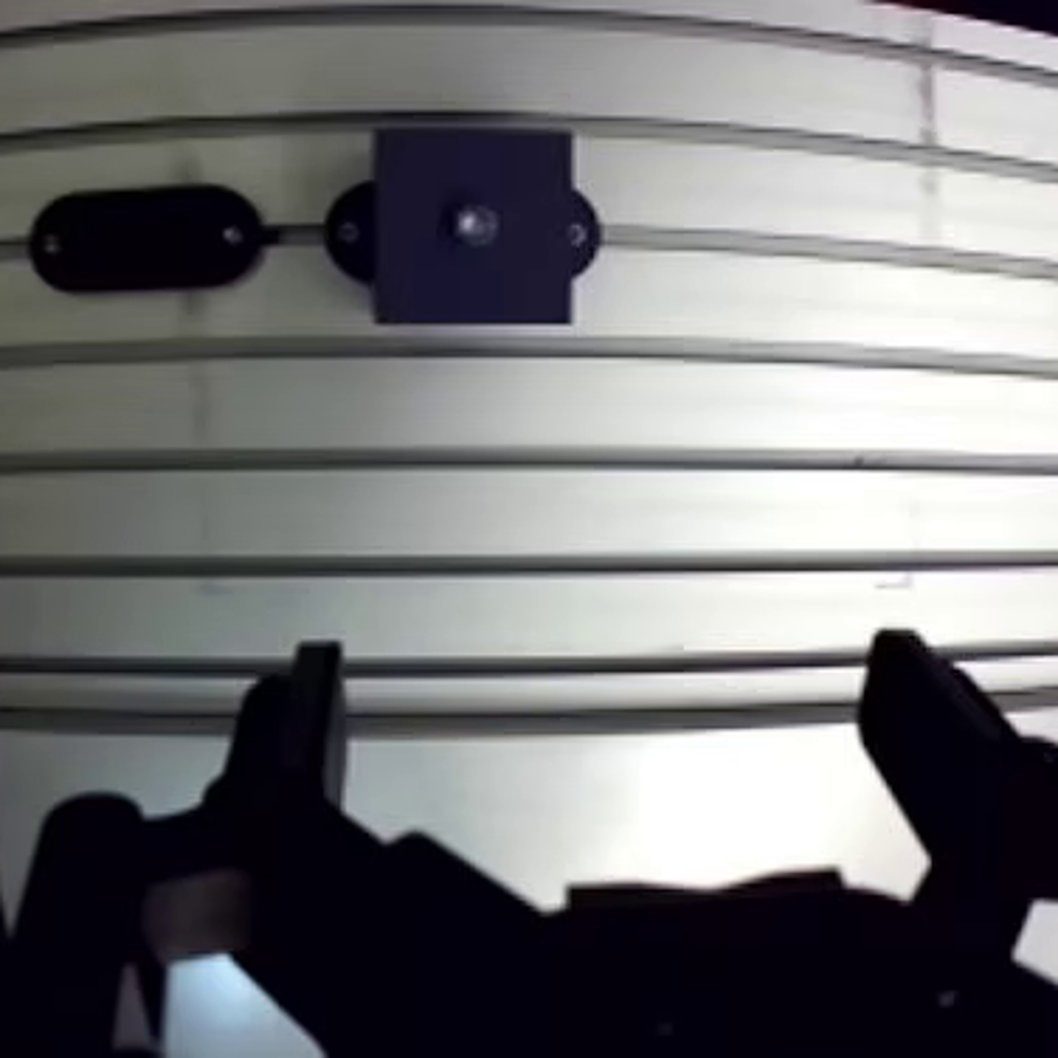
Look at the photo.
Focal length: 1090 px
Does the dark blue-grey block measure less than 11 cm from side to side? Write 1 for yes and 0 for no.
1
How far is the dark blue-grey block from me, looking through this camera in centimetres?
Approx. 39.5 cm
